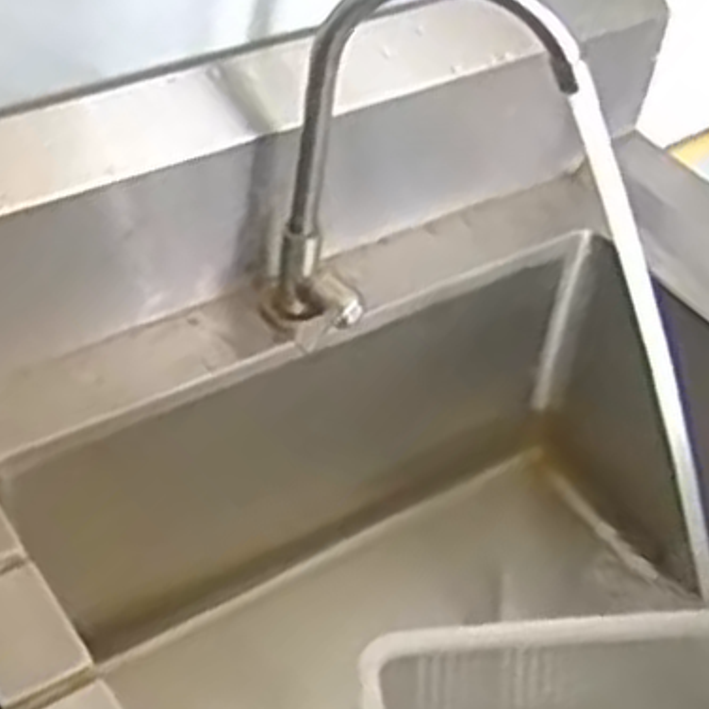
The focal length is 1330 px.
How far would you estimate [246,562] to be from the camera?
115.0 centimetres

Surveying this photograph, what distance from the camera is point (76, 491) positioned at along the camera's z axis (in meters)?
1.10

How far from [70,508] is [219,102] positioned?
0.43 m

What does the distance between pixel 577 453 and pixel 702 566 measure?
149mm

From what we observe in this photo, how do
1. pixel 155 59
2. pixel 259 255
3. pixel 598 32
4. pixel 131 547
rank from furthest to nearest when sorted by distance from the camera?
1. pixel 131 547
2. pixel 598 32
3. pixel 259 255
4. pixel 155 59

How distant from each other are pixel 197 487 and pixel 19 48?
0.49 metres

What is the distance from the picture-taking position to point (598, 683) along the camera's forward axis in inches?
36.91

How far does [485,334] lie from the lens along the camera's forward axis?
110.6 cm

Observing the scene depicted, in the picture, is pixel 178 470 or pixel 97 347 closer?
pixel 97 347

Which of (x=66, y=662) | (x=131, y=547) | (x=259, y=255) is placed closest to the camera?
(x=66, y=662)

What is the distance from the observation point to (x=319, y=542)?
45.70 inches

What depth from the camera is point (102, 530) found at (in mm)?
1111

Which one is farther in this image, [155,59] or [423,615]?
[423,615]

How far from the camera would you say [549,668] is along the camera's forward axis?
94.2 cm

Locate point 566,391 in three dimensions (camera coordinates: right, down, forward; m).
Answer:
(0.172, 0.029, 1.087)

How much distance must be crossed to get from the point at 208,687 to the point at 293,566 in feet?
0.40

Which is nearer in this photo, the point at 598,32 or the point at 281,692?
the point at 598,32

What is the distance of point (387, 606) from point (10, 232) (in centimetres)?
51.6

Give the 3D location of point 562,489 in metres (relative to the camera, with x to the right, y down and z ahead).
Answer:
(0.174, 0.112, 1.124)

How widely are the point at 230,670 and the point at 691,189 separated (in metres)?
0.55

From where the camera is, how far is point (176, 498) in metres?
1.12

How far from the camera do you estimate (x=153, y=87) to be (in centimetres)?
78.9

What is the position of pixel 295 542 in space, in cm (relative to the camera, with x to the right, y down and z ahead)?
(-5.1, 16.1, 115.5)
